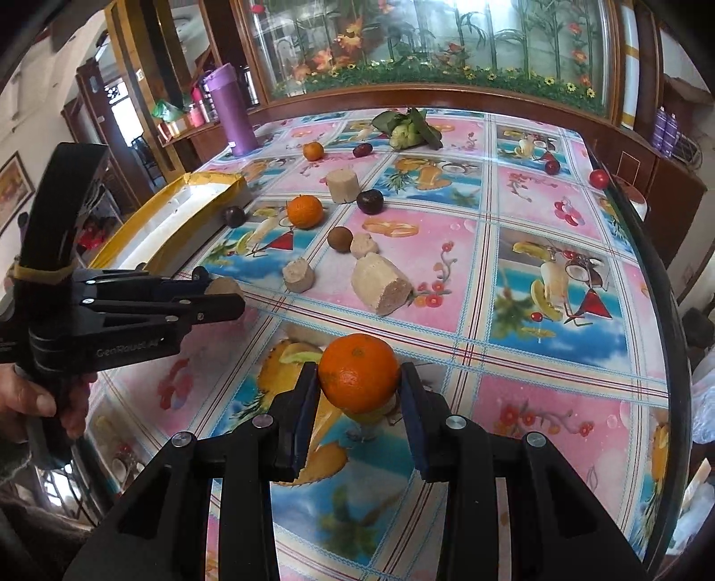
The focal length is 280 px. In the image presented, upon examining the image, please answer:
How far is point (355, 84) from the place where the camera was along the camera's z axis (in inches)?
40.47

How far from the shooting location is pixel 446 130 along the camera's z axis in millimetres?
387

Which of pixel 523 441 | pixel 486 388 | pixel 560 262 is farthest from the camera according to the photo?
pixel 560 262

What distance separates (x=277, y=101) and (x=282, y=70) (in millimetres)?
194

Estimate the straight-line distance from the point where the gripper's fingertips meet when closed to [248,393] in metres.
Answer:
0.09

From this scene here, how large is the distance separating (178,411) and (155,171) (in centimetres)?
488.8

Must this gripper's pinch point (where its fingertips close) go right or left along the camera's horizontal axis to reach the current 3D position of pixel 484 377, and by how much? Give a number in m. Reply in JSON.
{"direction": "right", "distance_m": 0.076}

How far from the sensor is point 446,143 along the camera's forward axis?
14.45 inches

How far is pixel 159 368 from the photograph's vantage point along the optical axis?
7.37 inches

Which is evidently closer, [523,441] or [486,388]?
[523,441]

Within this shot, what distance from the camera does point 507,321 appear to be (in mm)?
166

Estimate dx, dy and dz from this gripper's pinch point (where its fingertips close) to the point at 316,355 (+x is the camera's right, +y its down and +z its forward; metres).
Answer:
(-0.027, 0.001, 0.047)

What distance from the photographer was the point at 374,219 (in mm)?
259

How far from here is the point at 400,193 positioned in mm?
283

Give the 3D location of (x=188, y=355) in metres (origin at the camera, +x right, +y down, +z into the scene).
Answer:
(-0.137, 0.046, 0.192)

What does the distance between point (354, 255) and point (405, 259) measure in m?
0.04

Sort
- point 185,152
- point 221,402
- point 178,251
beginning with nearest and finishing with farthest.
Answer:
point 221,402, point 178,251, point 185,152

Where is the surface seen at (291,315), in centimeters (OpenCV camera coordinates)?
(-4.8, 1.3, 20.2)

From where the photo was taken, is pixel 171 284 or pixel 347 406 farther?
pixel 171 284

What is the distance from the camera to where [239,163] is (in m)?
0.47

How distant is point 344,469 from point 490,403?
9.0 cm

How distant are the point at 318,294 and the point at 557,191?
0.31 meters

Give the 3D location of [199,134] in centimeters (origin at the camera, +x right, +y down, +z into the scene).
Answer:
(-98.9, -103.8, 130.7)

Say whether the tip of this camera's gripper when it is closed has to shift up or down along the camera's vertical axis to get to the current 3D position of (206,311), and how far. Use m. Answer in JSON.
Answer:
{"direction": "up", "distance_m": 0.029}

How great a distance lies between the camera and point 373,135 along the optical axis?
428 millimetres

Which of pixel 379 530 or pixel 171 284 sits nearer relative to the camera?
pixel 379 530

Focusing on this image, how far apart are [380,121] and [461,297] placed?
37.7cm
